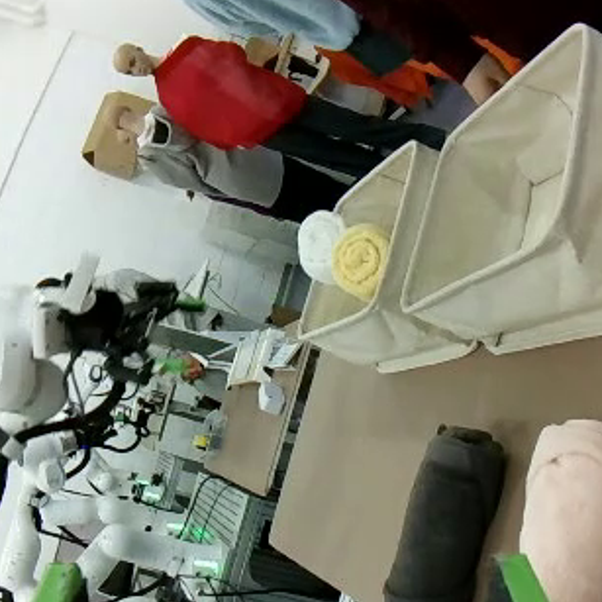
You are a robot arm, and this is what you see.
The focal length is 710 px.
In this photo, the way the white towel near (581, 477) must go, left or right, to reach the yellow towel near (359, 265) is left.
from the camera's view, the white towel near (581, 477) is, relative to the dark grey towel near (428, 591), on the right.
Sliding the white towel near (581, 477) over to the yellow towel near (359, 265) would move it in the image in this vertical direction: up.
